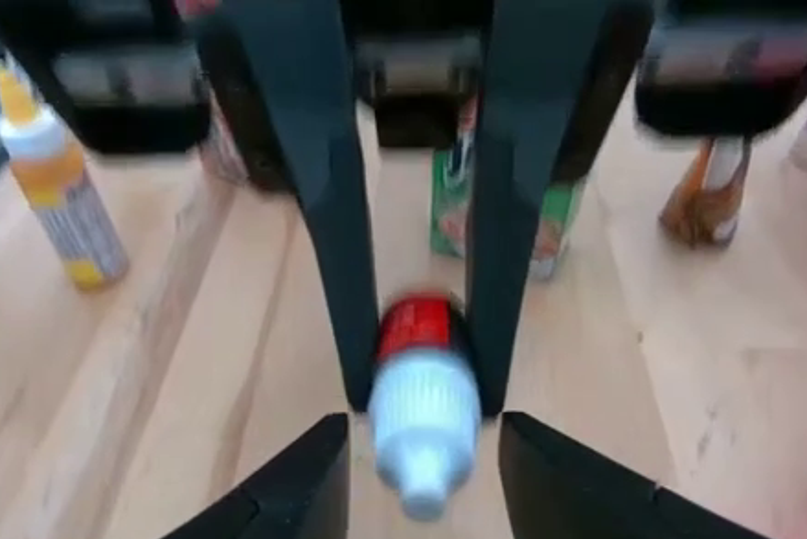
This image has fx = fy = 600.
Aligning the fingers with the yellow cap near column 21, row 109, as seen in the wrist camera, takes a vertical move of 0.06 metres up.
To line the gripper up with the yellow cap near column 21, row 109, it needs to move 0.17 metres to the left.
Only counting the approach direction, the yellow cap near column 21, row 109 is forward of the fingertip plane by 0.20 metres.
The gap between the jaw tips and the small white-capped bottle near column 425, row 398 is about 0.02 metres.
